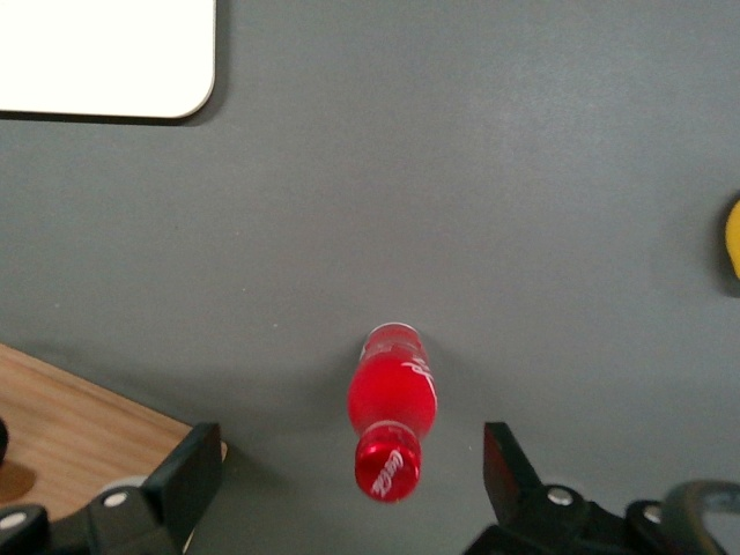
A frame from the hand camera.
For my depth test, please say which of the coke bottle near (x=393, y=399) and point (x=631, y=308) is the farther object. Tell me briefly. Farther: point (x=631, y=308)
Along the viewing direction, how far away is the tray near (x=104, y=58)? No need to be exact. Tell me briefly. 34 cm from the camera.
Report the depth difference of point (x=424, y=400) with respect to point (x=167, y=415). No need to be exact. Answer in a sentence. Depth difference is -14 cm.
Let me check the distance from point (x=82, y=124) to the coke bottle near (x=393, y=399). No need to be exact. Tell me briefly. 33 cm or so.
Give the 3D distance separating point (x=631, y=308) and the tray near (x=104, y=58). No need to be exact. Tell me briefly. 46 cm or so.
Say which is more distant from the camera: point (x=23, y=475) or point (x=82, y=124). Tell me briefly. Farther: point (x=82, y=124)
